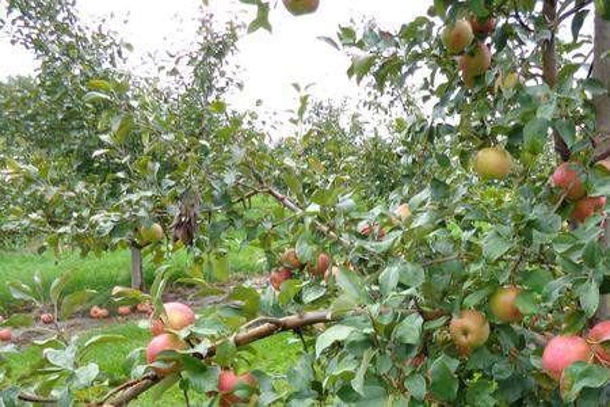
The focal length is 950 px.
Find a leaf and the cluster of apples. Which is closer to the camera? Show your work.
Leaf: pixel (332, 337), depth ~ 151.3 cm
Cluster of apples: pixel (464, 42), depth ~ 200.9 cm
Depths: 151.3 < 200.9
Closer: leaf
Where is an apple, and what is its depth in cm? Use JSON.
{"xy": [564, 354], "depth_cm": 166.2}
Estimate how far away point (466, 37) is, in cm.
199.9
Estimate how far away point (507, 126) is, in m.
1.947
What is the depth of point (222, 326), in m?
1.651
